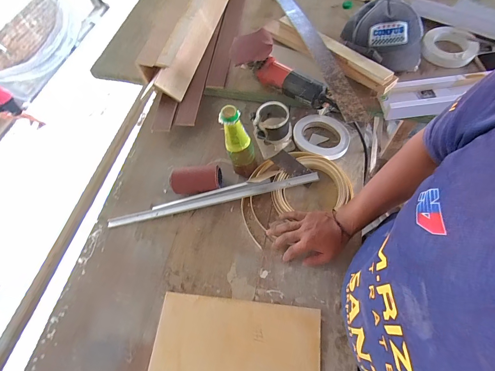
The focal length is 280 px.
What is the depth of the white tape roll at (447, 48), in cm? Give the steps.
Opposite edges: (421, 48), (479, 48)
True size: about 15.9 cm
Size in pixels = 479 - 421 = 58 px
Distance from the camera = focal length * true size / size in pixels = 280 * 15.9 / 58 = 76.8 cm
